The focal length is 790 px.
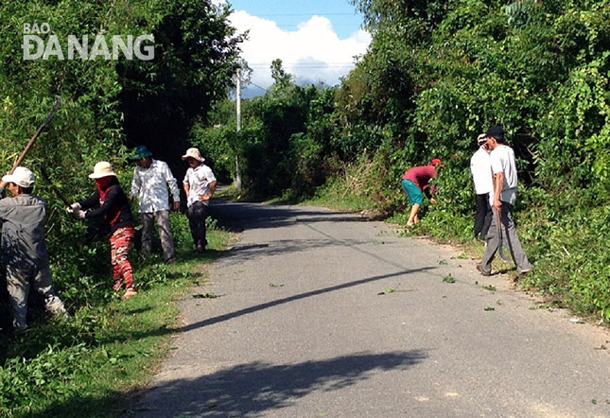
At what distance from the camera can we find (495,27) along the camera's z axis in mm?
16031

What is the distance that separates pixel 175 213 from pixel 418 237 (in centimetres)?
512

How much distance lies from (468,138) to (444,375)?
959 cm

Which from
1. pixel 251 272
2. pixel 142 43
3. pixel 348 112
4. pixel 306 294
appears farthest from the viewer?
pixel 348 112

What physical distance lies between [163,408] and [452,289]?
5142 mm

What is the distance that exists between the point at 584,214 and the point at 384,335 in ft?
17.4

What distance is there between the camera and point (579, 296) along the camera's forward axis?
8.54 meters

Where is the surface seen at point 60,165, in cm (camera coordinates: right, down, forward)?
(-330, -59, 1067)

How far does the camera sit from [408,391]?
582 centimetres

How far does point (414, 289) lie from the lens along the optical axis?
10.0m

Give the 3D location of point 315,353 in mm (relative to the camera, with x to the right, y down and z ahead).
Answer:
(92, 1282, 7035)

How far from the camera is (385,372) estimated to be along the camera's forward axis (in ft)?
20.8

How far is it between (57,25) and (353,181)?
19070 mm

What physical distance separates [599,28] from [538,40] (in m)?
1.04

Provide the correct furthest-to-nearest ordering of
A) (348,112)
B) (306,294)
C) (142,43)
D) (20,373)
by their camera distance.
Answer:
(348,112) > (142,43) > (306,294) > (20,373)

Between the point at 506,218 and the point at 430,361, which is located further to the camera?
the point at 506,218

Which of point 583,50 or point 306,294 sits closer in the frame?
point 306,294

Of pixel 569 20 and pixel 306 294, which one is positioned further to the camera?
pixel 569 20

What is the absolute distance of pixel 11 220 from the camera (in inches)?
320

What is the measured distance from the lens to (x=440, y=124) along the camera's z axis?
52.1 feet

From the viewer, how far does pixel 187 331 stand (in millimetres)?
8133

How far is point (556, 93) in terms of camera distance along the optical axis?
13477mm

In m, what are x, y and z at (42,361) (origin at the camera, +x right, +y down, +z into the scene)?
(-2.25, 1.31, 6.78)
